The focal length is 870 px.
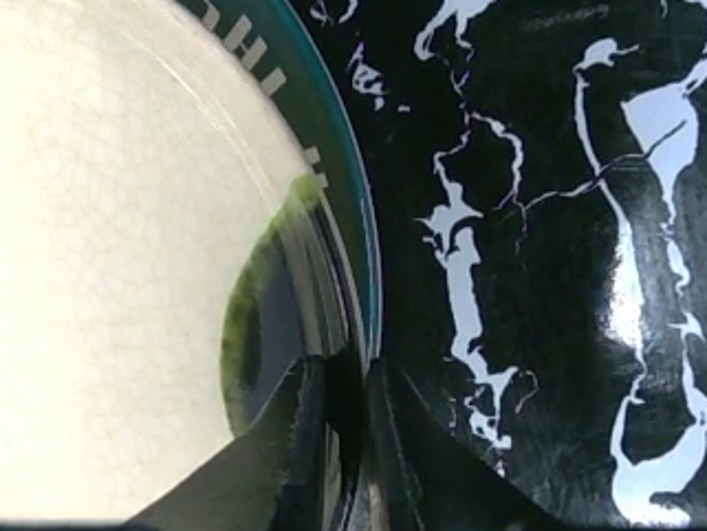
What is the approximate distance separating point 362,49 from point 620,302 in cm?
7.6

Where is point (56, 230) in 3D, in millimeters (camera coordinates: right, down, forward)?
(-65, -8, 189)

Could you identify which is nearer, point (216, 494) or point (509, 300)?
point (216, 494)

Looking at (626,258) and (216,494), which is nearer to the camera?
(216,494)

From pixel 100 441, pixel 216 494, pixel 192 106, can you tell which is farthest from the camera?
pixel 100 441

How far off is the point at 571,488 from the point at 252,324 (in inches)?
3.12

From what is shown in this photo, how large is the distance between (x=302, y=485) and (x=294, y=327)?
2.99 inches

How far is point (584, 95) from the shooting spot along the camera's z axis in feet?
0.578

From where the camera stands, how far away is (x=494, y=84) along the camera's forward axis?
180mm

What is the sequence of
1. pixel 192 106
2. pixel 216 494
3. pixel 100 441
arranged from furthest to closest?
1. pixel 100 441
2. pixel 192 106
3. pixel 216 494

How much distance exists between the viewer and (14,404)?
0.655ft

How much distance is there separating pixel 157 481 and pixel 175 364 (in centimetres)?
2.8

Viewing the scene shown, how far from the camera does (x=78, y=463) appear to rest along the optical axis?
0.644ft

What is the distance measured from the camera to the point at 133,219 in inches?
7.12

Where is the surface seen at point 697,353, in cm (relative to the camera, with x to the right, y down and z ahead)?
(7.2, 1.8, 17.9)

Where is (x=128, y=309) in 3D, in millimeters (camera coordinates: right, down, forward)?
(-48, 9, 185)

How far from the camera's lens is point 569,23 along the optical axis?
0.573 feet

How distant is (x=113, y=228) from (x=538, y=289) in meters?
0.091

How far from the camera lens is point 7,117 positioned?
187 mm

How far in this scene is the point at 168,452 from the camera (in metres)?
0.188

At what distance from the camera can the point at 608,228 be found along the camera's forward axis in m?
0.179

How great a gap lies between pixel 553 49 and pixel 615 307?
0.055 meters

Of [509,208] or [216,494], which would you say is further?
[509,208]
